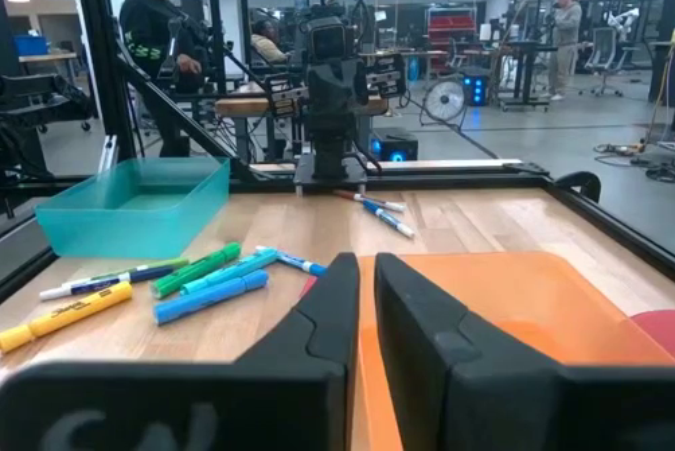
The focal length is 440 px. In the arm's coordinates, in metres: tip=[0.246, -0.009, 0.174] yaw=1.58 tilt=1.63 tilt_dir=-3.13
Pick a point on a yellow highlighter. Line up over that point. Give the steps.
Yellow highlighter: at (11, 338)
Spot straight below the gripper: below the image
Offset right in the image ≈ -0.279 m
Offset up in the image ≈ 0.223 m
Image right, in the arm's axes = (cos(yaw), sin(yaw)) = (cos(1.58), sin(1.58)) = (-0.009, 1.000)
Image up, in the arm's axes = (-sin(yaw), cos(yaw)) = (-1.000, -0.009)
Move = offset right × image right + offset up × image up = -0.279 × (-0.009, 1.000) + 0.223 × (-1.000, -0.009) = (-0.220, -0.281) m
Goal = tip + move = (0.246, -0.009) + (-0.220, -0.281) = (0.026, -0.290) m
Length of the move = √((-0.220)² + (-0.281)²) = 0.357 m
Lined up before moving (within 0.02 m)? 0.357 ≥ 0.02, so no
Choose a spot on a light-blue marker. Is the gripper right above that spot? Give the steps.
Light-blue marker: at (175, 308)
Spot straight below the gripper: below the image
Offset right in the image ≈ -0.149 m
Offset up in the image ≈ 0.258 m
Image right, in the arm's axes = (cos(yaw), sin(yaw)) = (cos(1.58), sin(1.58)) = (-0.009, 1.000)
Image up, in the arm's axes = (-sin(yaw), cos(yaw)) = (-1.000, -0.009)
Move = offset right × image right + offset up × image up = -0.149 × (-0.009, 1.000) + 0.258 × (-1.000, -0.009) = (-0.257, -0.151) m
Goal = tip + move = (0.246, -0.009) + (-0.257, -0.151) = (-0.011, -0.160) m
Length of the move = √((-0.257)² + (-0.151)²) = 0.298 m
Lined up (within 0.02 m)? 0.298 ≥ 0.02, so no
